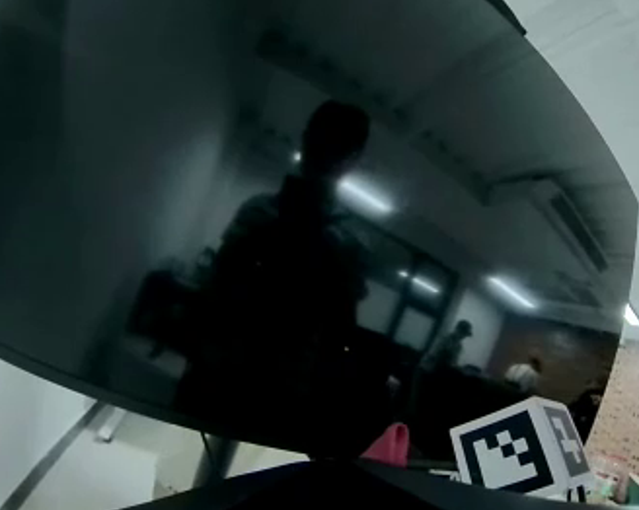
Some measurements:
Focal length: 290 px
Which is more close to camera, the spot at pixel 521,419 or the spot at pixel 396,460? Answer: spot at pixel 521,419
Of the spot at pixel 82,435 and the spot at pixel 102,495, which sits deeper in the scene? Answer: spot at pixel 82,435
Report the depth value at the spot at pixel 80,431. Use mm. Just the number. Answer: 1154
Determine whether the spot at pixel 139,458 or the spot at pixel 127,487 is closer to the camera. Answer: spot at pixel 127,487
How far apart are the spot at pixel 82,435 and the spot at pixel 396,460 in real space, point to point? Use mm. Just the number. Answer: 1797
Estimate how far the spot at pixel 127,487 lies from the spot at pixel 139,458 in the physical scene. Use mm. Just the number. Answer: 253
